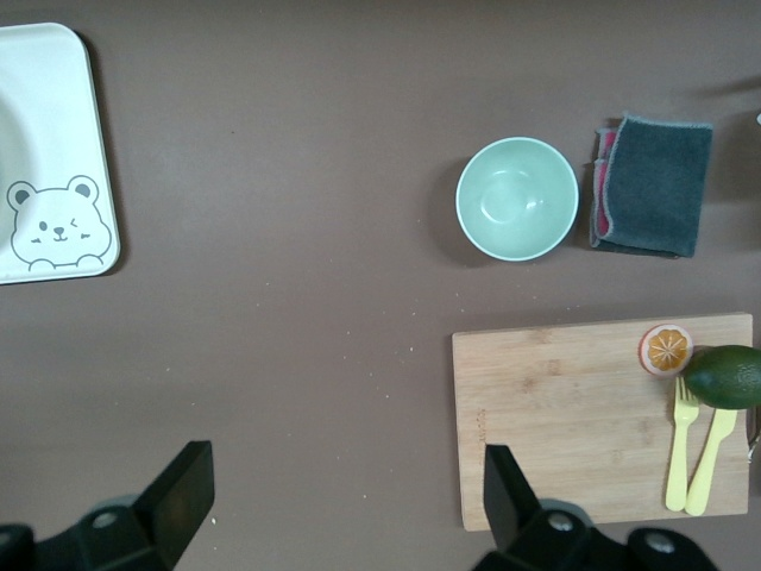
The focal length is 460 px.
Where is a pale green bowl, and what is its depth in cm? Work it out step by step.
Position in the image: (516, 189)
Endpoints: (473, 242), (561, 154)
Apparent size = √((561 − 473)² + (242 − 154)²) = 124 px
Physical size ≈ 11.9 cm
Distance from the camera = focal length × physical size / apparent size = 460 × 11.9 / 124 = 44.1 cm
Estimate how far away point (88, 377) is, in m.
0.541
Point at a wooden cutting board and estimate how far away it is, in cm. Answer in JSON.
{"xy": [566, 395], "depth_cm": 51.7}
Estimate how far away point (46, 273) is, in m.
0.521
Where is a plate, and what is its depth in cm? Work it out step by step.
Position in the image: (60, 234)
Endpoints: (60, 25), (60, 277)
Apparent size = 277 − 25 = 252 px
Physical size ≈ 27.1 cm
Distance from the camera = focal length × physical size / apparent size = 460 × 27.1 / 252 = 49.5 cm
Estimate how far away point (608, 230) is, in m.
0.464
